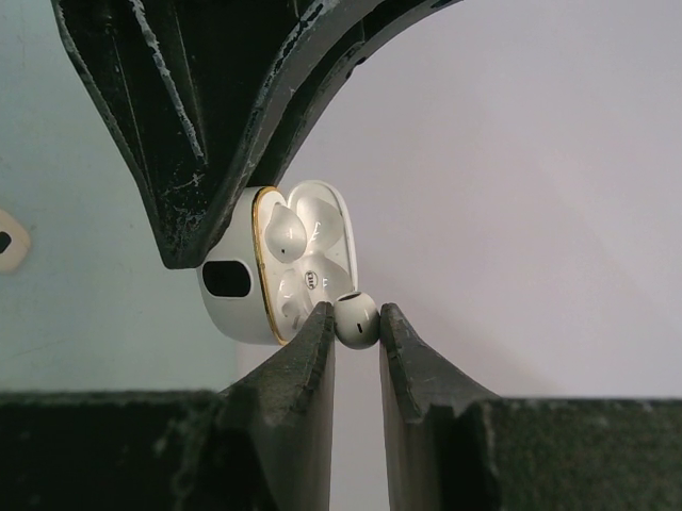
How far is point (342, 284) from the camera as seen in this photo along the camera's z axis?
15.6 cm

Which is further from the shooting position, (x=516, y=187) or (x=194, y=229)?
(x=516, y=187)

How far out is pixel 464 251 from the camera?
2.327ft

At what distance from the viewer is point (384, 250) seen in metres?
0.74

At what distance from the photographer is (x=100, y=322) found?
1.618ft

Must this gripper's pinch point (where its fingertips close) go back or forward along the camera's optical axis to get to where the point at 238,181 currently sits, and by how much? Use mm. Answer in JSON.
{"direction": "back", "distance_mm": 21}

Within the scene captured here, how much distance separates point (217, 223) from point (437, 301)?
61.4 centimetres

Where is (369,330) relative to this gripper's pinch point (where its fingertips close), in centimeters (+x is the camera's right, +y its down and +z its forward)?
(0.3, 0.4, -1.4)

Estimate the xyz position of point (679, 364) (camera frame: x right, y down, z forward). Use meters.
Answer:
(0.472, 0.152, 0.615)

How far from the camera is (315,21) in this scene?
0.338 ft

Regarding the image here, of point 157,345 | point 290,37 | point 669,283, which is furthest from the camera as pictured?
point 669,283

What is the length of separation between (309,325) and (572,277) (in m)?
0.65

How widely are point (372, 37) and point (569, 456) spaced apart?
12.9 cm

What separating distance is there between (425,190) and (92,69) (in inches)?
25.54

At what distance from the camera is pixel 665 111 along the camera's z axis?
25.51 inches

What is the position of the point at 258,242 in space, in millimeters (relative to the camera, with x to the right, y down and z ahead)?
(-24, -4, 135)

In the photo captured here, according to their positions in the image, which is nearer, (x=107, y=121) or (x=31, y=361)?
(x=107, y=121)

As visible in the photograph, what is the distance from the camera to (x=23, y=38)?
0.44 meters

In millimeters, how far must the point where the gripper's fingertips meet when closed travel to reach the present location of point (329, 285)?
13

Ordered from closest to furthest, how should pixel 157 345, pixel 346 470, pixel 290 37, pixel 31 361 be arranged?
pixel 290 37 → pixel 31 361 → pixel 157 345 → pixel 346 470

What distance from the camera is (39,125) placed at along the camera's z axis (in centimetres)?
44.6

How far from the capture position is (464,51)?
2.423 feet

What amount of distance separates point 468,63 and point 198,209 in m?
0.72

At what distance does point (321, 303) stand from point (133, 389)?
1.562 ft

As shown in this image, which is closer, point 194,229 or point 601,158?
point 194,229

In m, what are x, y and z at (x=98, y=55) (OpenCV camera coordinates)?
(-0.063, -0.052, 0.121)

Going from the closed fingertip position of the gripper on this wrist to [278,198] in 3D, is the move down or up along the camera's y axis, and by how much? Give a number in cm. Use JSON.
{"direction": "up", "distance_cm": 3.6}
